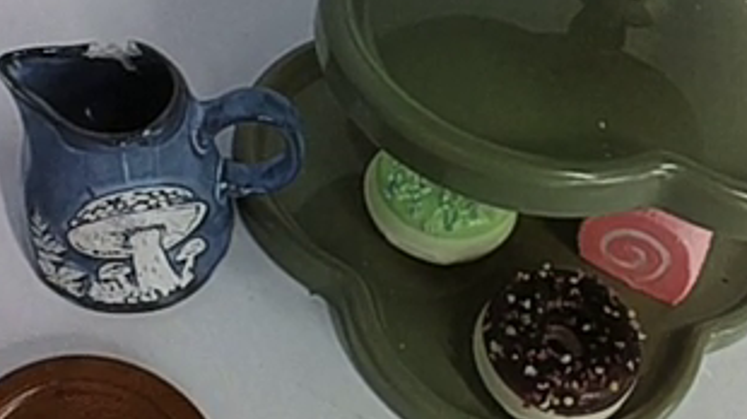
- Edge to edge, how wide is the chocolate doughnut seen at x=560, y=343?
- 6.5 centimeters
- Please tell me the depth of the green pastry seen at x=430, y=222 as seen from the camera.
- 34.0 centimeters
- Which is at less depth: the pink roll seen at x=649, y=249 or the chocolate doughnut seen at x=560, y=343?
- the chocolate doughnut
